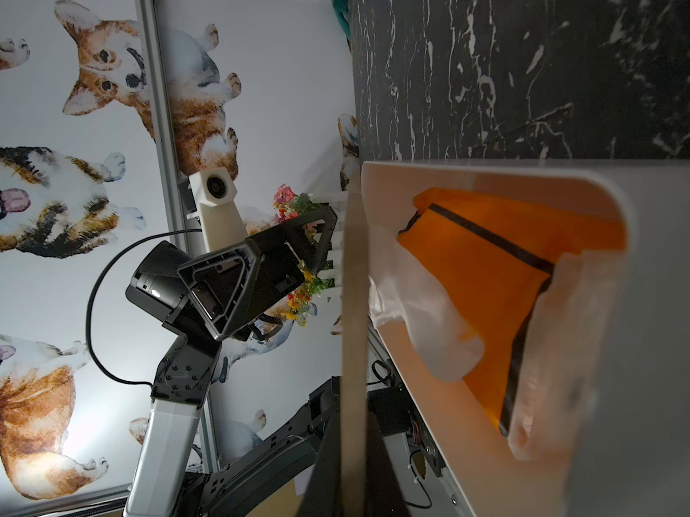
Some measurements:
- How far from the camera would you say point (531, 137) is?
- About 184 millimetres.
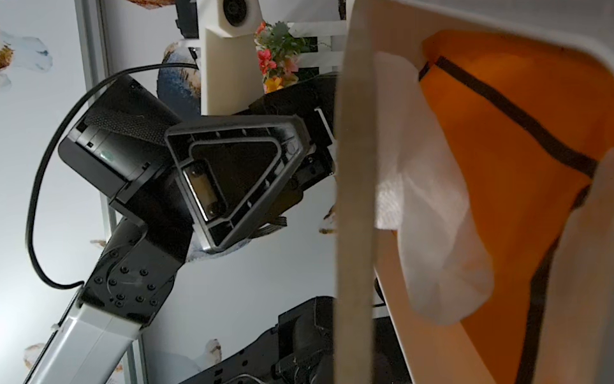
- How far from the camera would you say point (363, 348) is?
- About 63 millimetres.
